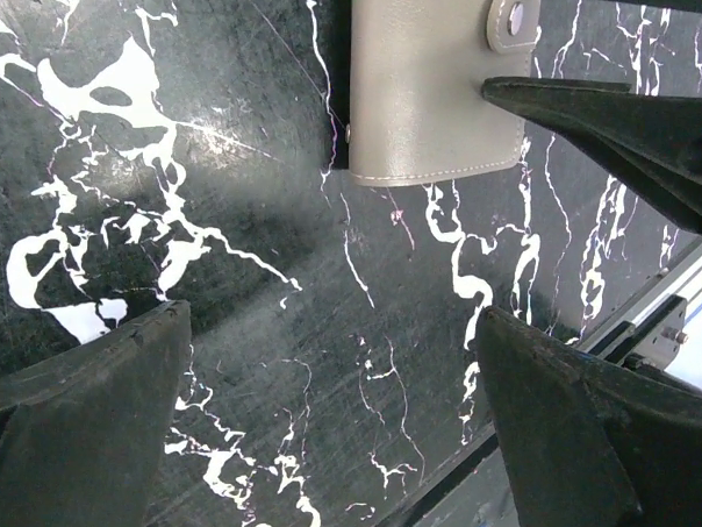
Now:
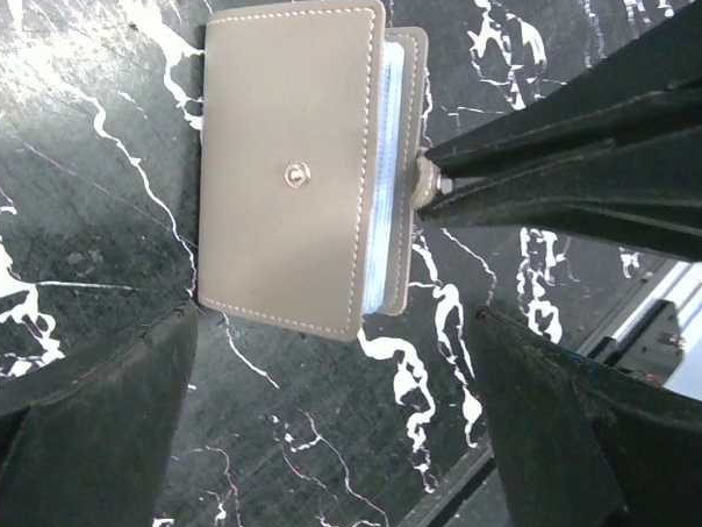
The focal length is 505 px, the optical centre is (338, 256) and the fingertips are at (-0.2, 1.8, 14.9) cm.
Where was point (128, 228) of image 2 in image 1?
[284, 83]
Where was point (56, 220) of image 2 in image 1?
[215, 49]
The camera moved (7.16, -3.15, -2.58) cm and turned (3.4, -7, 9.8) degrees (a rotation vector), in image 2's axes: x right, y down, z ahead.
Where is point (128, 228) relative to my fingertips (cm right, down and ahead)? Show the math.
Match in image 1: (284, 83)
Lens distortion: small
Corrected for the turn = (284, 83) rotated by (-3.4, 7, -9.8) degrees = (321, 123)
Disparity in x = 321 - 128 = 193 px
Pixels from centre = 321 - 338 = -17 px
Depth = (focal length × move right - pixels from centre × move ahead) / disparity = (505 × 7.16 - (-17) × (-2.58)) / 193 = (3615.8 - 43.86) / 193 = 3571.94 / 193 = 18.5 cm
Right of the camera = (x - centre x) × depth / focal length = (128 - 338) × 18.5 / 505 = -7.7 cm
Down from the camera = (y - centre y) × depth / focal length = (228 - 256) × 18.5 / 505 = -1.0 cm
From the fingertips = (right, down, depth) - fingertips = (-7.7, -1.0, 18.5) - (-0.2, 1.8, 14.9) = (-7.5, -2.8, 3.6) cm
Would the fingertips close on that exact spot? no
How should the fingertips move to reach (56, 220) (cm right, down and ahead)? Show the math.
Match in image 1: (215, 49)
Lens distortion: small
Corrected for the turn = (215, 49) rotated by (-3.4, 7, -9.8) degrees = (251, 105)
Disparity in x = 251 - 56 = 195 px
Pixels from centre = 251 - 338 = -87 px
Depth = (focal length × move right - pixels from centre × move ahead) / disparity = (505 × 7.16 - (-87) × (-2.58)) / 195 = (3615.8 - 224.46) / 195 = 3391.34 / 195 = 17.4 cm
Right of the camera = (x - centre x) × depth / focal length = (56 - 338) × 17.4 / 505 = -9.7 cm
Down from the camera = (y - centre y) × depth / focal length = (220 - 256) × 17.4 / 505 = -1.2 cm
From the fingertips = (right, down, depth) - fingertips = (-9.7, -1.2, 17.4) - (-0.2, 1.8, 14.9) = (-9.5, -3.0, 2.5) cm
Would the fingertips close on that exact spot? no
